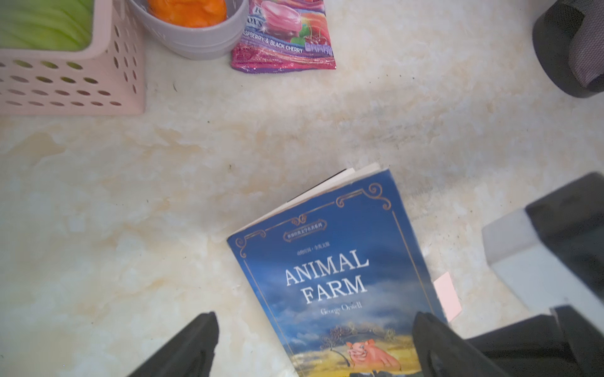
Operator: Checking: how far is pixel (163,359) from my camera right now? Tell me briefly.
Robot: The camera is 0.065 metres from pixel (163,359).
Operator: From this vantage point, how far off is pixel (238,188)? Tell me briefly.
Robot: Pixel (238,188) sits about 0.233 metres away.
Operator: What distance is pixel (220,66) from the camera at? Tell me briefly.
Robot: The camera is 0.254 metres from pixel (220,66).
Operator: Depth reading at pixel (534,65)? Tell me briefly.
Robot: The depth is 0.392 metres.
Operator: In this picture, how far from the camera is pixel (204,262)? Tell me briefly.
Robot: Roughly 0.212 metres.
